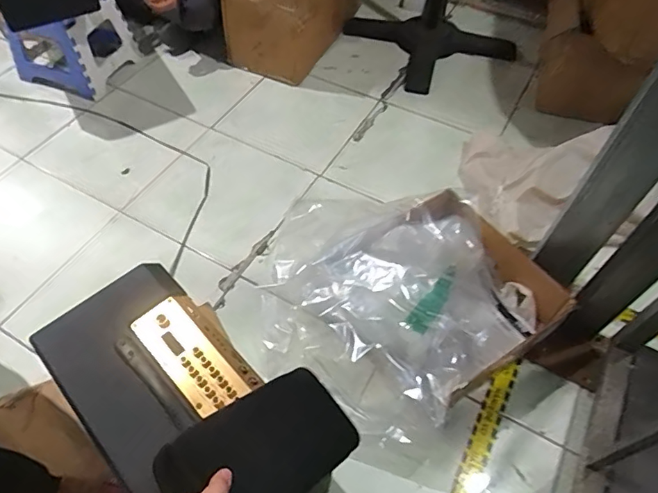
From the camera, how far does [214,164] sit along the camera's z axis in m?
1.38

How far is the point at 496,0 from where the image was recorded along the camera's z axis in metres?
1.80

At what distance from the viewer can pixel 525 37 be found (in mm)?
1656

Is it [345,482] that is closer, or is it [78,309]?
[78,309]

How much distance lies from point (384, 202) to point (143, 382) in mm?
781

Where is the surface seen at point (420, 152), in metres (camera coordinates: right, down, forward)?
(0.272, -0.280, 1.453)

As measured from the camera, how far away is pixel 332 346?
104.6 cm

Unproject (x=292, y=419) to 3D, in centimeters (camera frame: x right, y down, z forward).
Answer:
(-4.9, 23.0, 65.5)

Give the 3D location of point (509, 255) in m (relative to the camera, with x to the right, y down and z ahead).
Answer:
(0.403, 0.019, 1.106)

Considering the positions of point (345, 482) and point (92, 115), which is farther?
point (92, 115)

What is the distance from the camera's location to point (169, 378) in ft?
2.49

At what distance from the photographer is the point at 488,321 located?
3.667 ft

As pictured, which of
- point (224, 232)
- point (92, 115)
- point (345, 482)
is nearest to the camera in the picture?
point (345, 482)

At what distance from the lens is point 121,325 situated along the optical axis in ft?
2.62

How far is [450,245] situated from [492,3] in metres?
1.19

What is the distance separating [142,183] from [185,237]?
240 millimetres

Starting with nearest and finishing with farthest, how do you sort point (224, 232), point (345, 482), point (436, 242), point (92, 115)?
point (345, 482) < point (436, 242) < point (224, 232) < point (92, 115)

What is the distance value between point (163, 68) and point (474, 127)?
3.484ft

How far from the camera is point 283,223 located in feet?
4.19

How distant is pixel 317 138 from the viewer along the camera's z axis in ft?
4.87

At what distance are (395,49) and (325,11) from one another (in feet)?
0.97

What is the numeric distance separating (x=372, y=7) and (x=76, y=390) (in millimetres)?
1730

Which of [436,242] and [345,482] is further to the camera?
[436,242]
